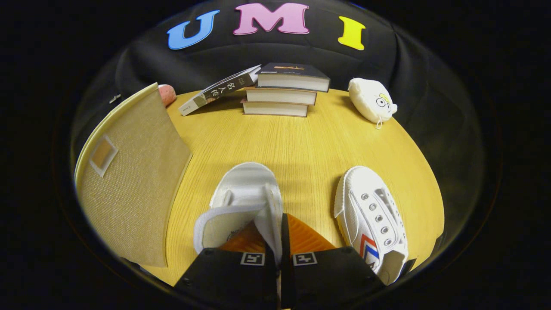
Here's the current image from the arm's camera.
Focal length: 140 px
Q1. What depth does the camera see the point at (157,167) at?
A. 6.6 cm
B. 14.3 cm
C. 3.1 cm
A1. B

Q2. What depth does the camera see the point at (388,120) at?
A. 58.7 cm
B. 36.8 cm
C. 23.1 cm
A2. B

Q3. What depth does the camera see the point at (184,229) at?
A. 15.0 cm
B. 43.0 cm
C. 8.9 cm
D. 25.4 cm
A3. A

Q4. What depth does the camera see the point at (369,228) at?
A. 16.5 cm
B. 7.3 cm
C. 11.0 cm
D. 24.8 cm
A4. C

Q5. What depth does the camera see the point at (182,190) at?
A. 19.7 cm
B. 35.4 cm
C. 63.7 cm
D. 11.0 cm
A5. A

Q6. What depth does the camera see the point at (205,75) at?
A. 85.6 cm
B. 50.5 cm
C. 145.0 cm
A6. B

